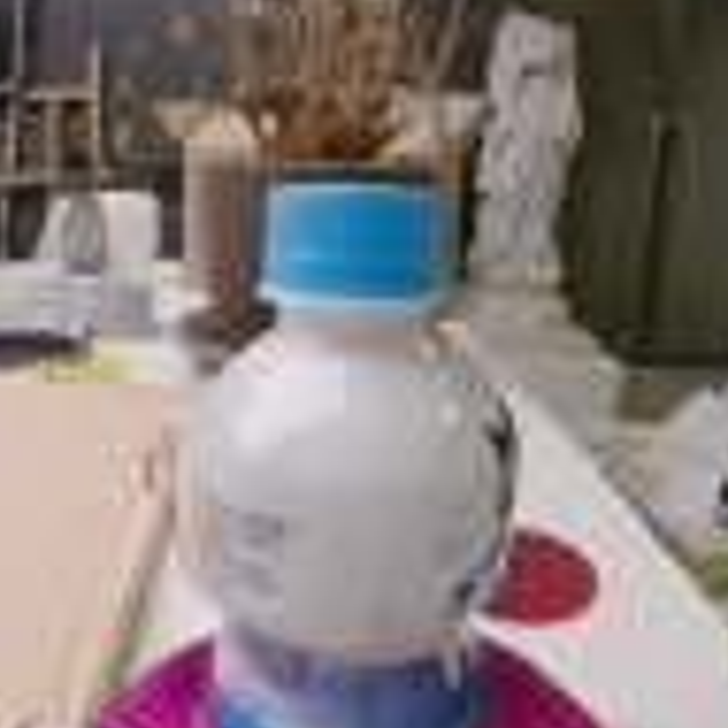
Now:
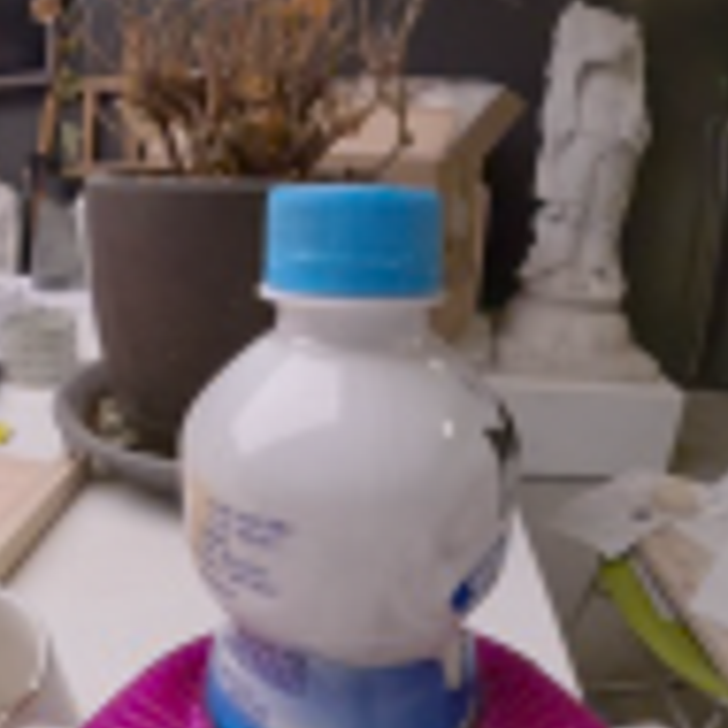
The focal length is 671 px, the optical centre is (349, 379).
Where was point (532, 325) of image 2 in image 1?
[480, 308]
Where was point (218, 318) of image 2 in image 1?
hidden
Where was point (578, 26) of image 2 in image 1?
[516, 34]
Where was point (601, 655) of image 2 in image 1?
hidden
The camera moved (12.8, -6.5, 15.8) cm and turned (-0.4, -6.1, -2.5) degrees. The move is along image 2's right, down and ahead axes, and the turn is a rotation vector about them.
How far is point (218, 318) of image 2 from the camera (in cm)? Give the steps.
In image 1: hidden, so can't triangulate
Depth by eye ≈ 39.7 cm
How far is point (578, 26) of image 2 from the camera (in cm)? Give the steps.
In image 1: (516, 34)
Lens distortion: too large to triangulate
Depth by eye ≈ 186.4 cm
